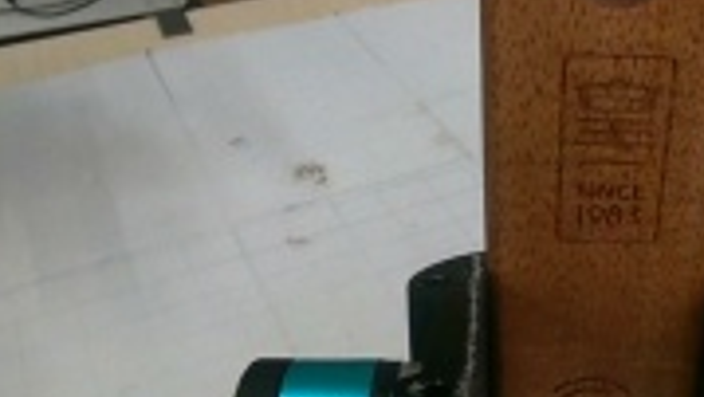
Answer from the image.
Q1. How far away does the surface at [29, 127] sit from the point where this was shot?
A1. About 20.1 inches.

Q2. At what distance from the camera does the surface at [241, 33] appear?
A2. It's roughly 24.9 inches from the lens.

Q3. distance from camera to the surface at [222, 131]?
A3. Its depth is about 19.3 inches.

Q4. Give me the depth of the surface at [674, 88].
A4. About 3.1 inches from the camera.

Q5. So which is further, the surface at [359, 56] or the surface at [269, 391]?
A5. The surface at [359, 56] lies farther out.

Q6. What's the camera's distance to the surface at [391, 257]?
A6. Looks like 15.2 inches.

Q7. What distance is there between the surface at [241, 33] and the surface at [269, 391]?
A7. It's about 22.4 inches.

